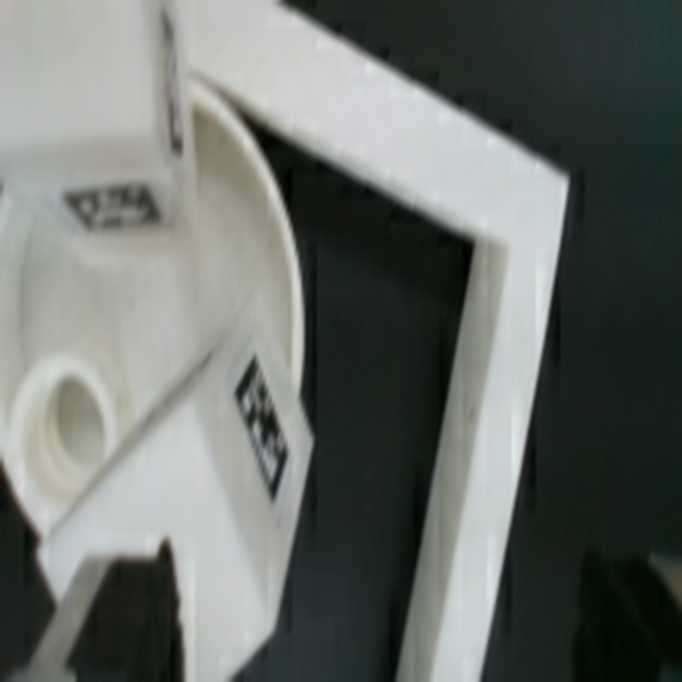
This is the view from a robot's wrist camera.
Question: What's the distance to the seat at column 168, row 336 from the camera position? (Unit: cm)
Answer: 18.4 cm or so.

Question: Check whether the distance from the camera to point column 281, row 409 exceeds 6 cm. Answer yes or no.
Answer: yes

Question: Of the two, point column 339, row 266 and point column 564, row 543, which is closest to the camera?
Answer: Point column 339, row 266 is the nearer one.

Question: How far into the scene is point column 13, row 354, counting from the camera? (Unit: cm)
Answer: Roughly 17.1 cm.

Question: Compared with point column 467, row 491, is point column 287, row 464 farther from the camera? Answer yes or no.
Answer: no

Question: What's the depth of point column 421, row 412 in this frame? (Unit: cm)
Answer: It's about 21.4 cm away.

